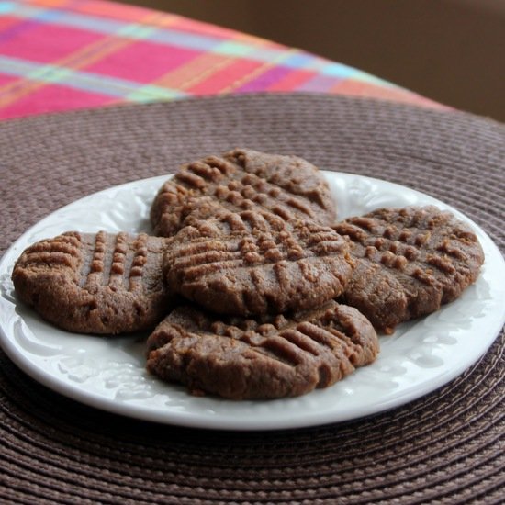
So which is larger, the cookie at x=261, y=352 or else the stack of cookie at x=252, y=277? The stack of cookie
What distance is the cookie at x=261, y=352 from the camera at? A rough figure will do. 16 in
